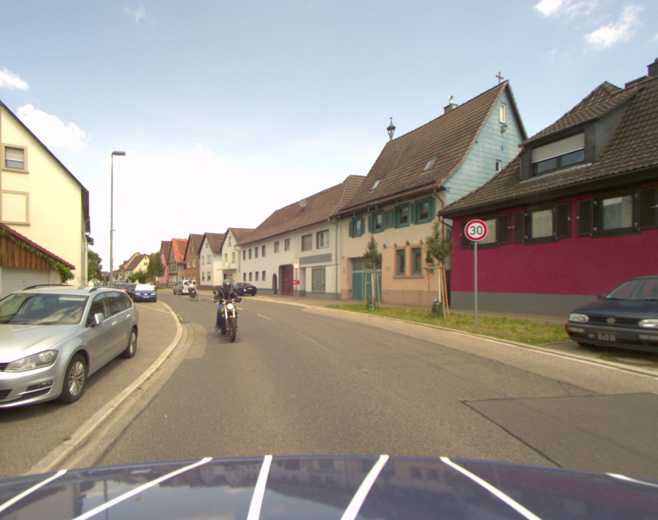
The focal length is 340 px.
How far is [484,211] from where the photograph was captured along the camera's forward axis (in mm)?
15413

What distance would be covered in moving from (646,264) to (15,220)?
26491 millimetres

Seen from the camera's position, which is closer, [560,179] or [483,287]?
[560,179]

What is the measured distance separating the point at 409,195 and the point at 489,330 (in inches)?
389

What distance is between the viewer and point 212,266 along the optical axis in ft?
174

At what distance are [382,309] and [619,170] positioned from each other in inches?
372

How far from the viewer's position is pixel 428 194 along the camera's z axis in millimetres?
18968

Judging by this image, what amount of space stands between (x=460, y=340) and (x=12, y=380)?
30.8 feet

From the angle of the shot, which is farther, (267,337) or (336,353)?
(267,337)

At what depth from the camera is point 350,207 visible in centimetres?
2448

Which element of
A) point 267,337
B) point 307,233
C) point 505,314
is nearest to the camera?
point 267,337

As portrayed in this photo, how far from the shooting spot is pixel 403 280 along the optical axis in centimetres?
1982

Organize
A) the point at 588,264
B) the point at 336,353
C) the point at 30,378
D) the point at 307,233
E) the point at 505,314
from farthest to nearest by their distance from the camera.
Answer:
the point at 307,233 → the point at 505,314 → the point at 588,264 → the point at 336,353 → the point at 30,378

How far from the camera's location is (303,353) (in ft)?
25.4

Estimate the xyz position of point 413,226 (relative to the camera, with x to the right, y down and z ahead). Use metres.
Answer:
(4.30, -1.71, 19.81)

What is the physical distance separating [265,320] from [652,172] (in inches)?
492

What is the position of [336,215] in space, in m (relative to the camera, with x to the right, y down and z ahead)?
(0.27, -3.04, 24.62)

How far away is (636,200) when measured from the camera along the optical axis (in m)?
12.0

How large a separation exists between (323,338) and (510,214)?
32.2 feet

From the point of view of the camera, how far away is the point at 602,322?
7001mm

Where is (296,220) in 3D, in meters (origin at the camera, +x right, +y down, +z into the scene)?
(-3.41, -3.71, 32.88)

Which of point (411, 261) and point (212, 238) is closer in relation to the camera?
point (411, 261)

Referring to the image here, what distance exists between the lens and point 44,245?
1686cm
